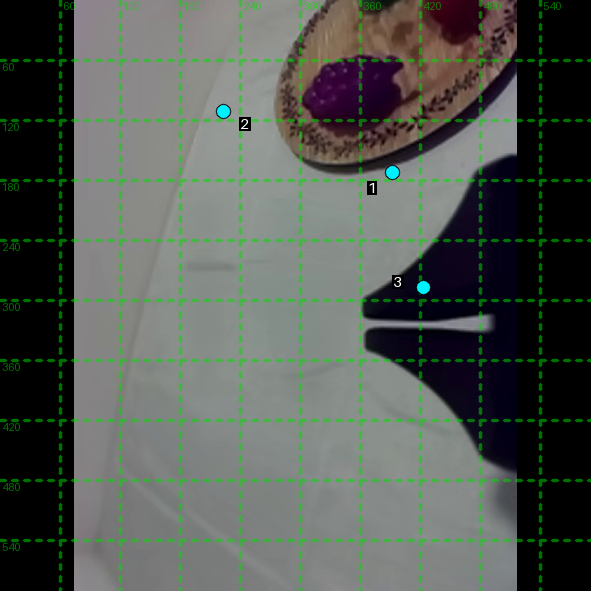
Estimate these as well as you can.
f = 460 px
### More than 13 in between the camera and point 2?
yes

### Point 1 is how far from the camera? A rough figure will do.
15 in

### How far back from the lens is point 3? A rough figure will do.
4 in

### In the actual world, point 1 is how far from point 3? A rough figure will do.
12 in

